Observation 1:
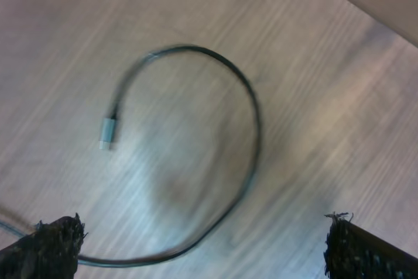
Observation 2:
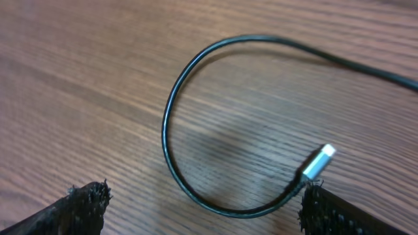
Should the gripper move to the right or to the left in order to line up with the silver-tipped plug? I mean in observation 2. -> Right
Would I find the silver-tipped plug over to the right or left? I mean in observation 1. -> Left
